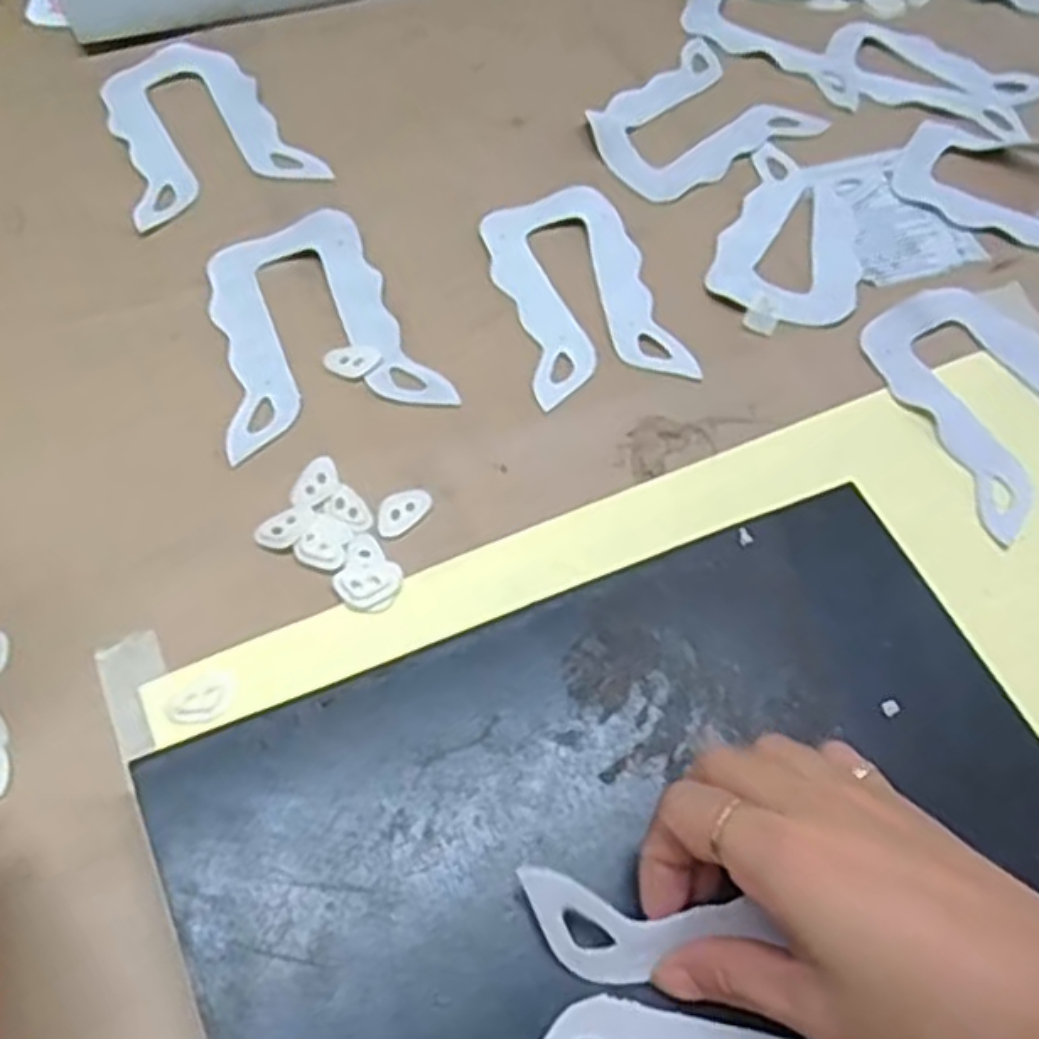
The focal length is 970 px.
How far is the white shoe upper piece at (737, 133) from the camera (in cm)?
53.8
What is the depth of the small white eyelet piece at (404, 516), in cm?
40.9
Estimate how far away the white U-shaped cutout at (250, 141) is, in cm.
51.8
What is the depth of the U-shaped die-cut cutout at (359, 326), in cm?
44.7
